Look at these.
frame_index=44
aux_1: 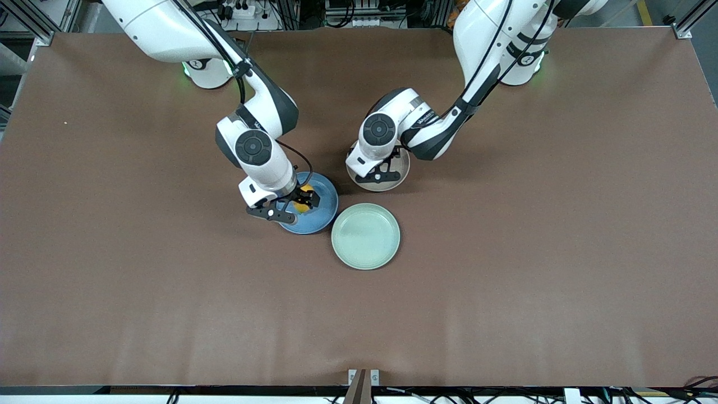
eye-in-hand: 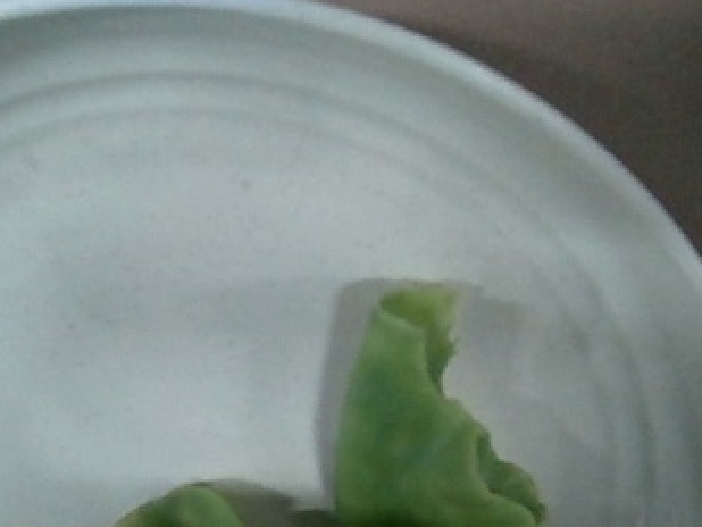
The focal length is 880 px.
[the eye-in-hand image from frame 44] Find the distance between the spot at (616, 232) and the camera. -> 14.0 centimeters
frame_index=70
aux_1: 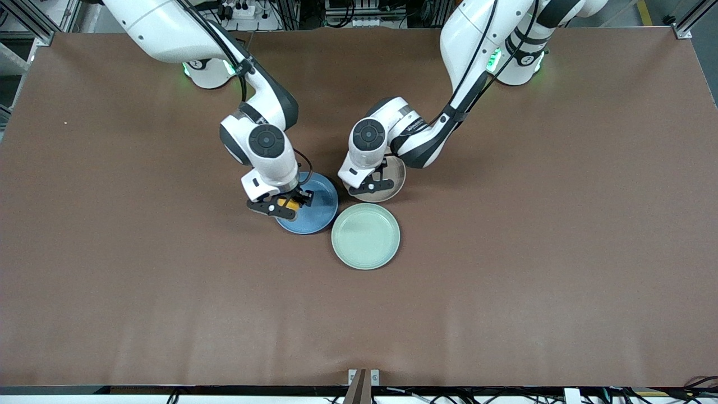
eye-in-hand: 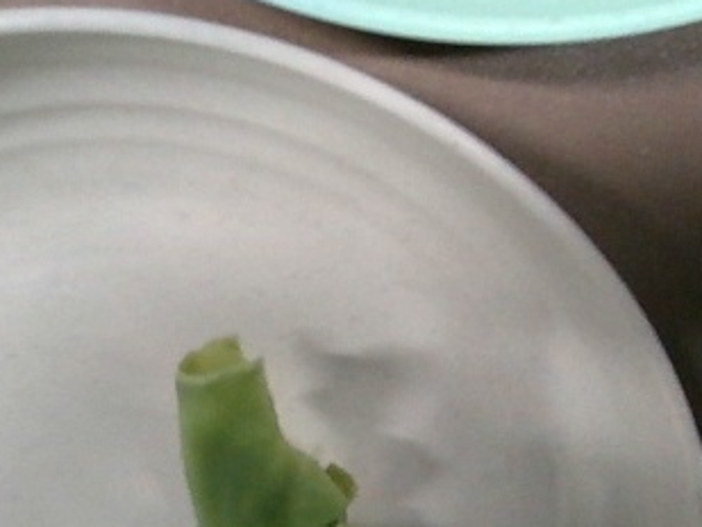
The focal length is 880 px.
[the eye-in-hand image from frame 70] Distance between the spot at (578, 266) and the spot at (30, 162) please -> 8.7 centimeters
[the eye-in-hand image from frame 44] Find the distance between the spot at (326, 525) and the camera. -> 16.5 centimeters
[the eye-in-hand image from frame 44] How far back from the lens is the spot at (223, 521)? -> 15.8 centimeters
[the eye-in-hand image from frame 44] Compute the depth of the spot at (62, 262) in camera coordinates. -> 14.6 centimeters
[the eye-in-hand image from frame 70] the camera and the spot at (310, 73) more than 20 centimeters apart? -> no
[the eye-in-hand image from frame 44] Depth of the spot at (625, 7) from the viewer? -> 13.8 centimeters
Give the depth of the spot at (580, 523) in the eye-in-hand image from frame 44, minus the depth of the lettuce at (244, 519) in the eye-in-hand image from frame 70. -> 2.5 centimeters
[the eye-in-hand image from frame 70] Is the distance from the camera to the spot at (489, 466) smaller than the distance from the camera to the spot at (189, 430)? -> no
